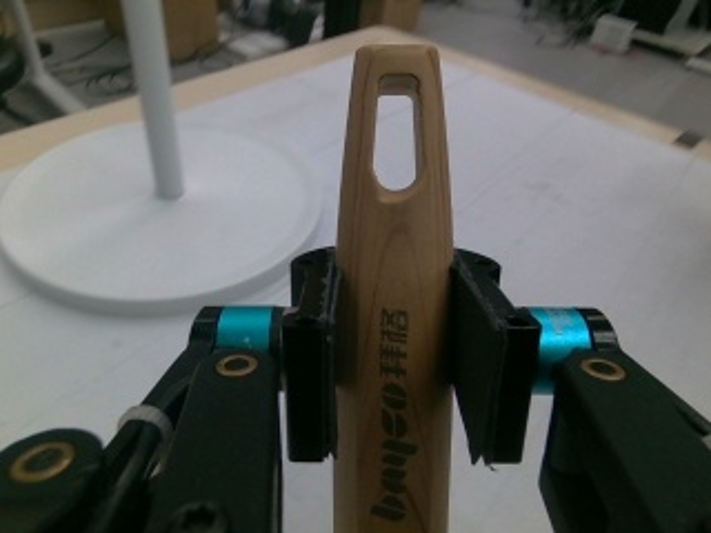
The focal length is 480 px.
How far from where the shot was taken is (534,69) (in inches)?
101.81

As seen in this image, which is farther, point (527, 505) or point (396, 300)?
point (527, 505)

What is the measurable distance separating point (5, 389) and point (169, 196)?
0.500ft

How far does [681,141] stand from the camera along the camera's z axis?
0.553 m

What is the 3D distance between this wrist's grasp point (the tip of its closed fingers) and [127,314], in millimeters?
199

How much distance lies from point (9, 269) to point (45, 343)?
0.067 m

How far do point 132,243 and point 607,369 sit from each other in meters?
0.281

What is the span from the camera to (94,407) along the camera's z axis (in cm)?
22.2

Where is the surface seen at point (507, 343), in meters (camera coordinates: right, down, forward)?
(0.021, 0.011, 0.068)

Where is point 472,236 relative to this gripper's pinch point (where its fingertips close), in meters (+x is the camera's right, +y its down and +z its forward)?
(0.077, -0.029, 0.237)

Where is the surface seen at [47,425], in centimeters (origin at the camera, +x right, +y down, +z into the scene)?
(-13.9, 7.2, 21.3)

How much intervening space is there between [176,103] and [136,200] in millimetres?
176

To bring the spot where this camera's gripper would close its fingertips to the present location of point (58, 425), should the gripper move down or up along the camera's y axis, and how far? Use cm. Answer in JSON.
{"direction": "down", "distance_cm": 6.4}

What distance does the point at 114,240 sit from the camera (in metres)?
0.290

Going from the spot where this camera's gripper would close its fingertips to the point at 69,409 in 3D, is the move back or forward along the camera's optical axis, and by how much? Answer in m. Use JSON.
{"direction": "forward", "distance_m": 0.105}

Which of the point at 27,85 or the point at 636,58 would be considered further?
the point at 636,58

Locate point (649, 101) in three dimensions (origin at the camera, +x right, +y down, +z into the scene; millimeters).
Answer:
(1480, -833, 2442)

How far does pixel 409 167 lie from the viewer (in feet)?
1.342

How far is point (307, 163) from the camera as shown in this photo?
0.381 m

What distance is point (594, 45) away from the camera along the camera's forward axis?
3.014 metres

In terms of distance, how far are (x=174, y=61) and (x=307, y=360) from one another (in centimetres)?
231.9

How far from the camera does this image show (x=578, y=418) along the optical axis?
0.061 meters

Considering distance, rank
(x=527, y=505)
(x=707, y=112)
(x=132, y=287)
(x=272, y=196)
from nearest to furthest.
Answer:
(x=527, y=505), (x=132, y=287), (x=272, y=196), (x=707, y=112)

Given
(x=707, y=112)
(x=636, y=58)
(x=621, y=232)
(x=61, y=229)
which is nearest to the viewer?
(x=61, y=229)

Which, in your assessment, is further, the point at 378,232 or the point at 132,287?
the point at 132,287

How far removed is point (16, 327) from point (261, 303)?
0.420 feet

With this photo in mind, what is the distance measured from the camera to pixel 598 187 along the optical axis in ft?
1.387
